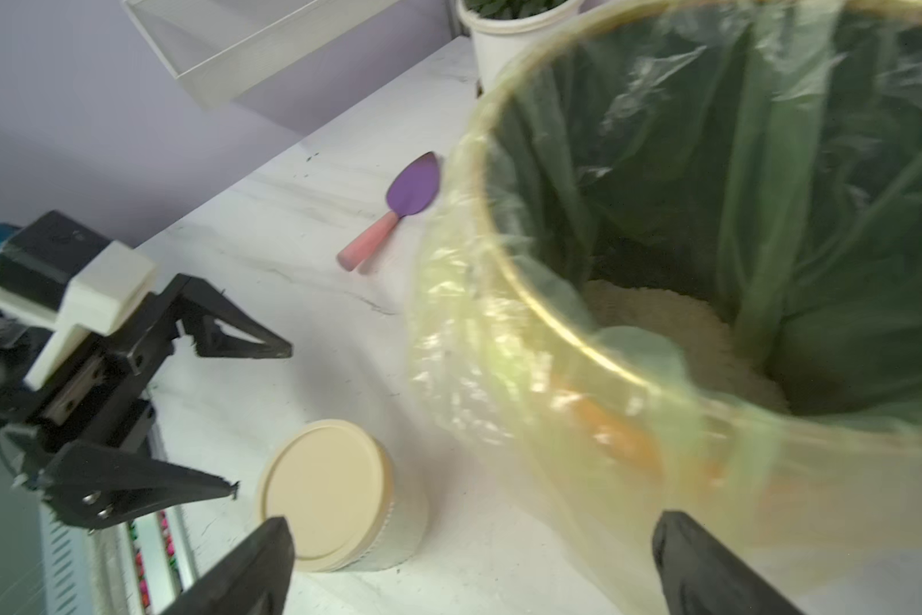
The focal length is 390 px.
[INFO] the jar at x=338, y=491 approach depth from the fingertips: 10 cm.
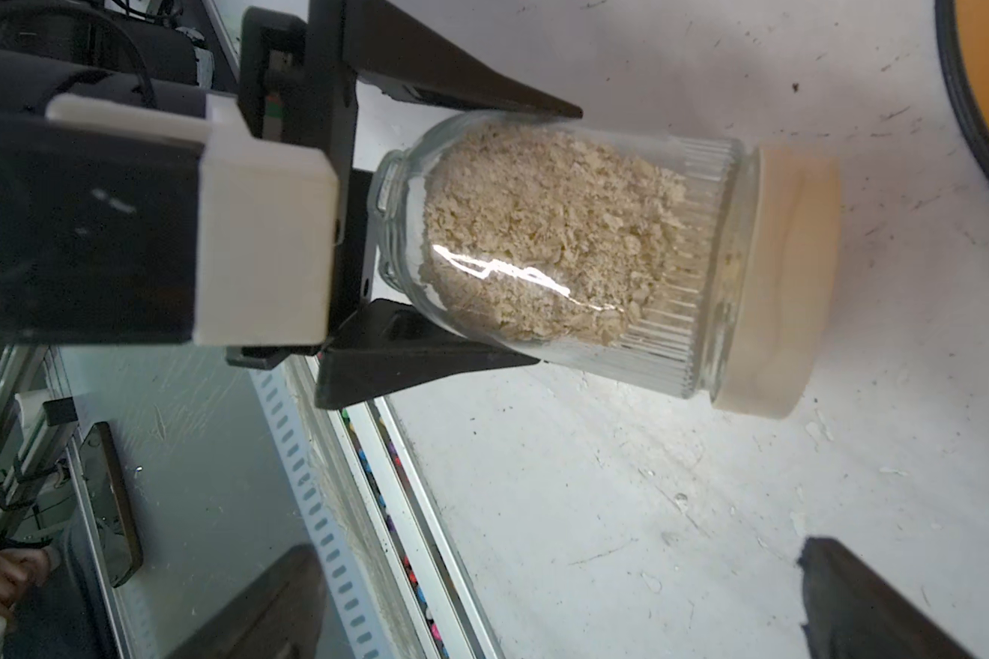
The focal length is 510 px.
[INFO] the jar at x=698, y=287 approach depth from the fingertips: 6 cm.
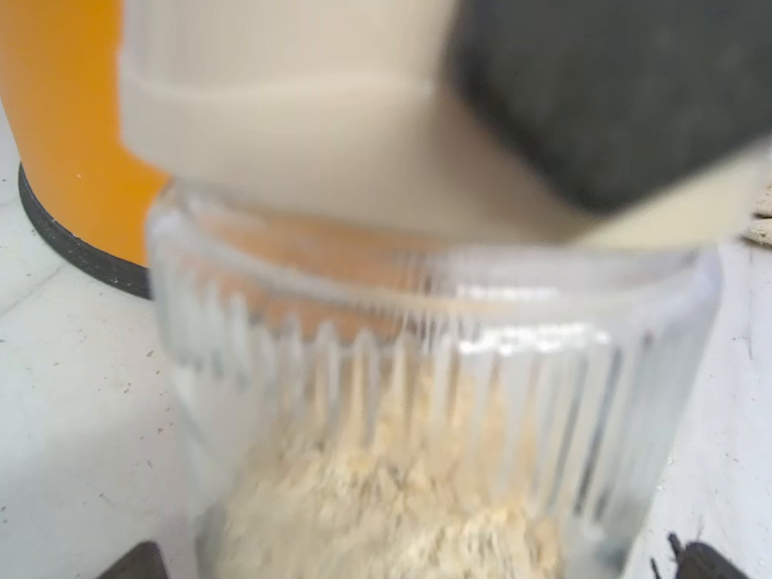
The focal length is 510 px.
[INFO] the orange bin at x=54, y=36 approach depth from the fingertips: 12 cm.
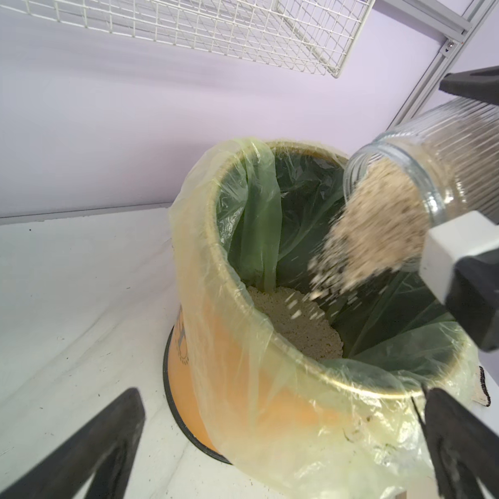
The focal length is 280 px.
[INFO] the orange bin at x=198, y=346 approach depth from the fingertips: 6 cm.
